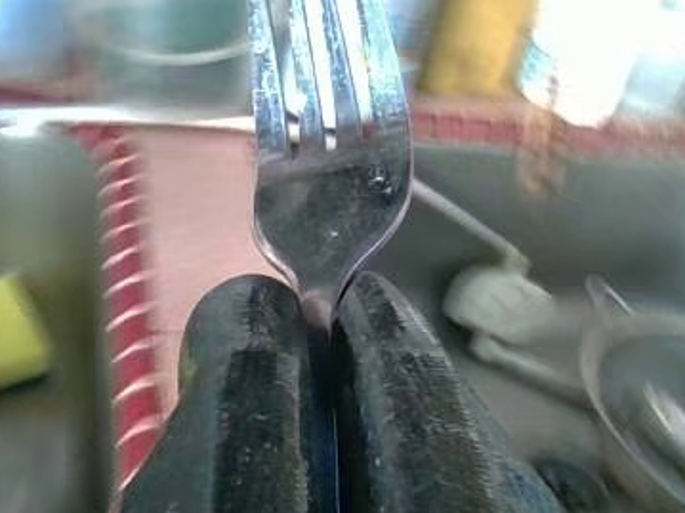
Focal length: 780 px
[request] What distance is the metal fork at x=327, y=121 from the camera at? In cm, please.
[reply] Around 11.6 centimeters
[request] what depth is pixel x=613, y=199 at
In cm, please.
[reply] Around 58.0 centimeters
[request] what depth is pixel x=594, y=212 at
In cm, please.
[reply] Around 58.2 centimeters
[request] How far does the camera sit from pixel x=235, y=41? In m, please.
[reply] Around 0.404 meters
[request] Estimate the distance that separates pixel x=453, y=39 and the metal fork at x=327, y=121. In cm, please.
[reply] Around 43.5 centimeters
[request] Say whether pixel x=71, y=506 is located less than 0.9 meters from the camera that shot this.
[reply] Yes
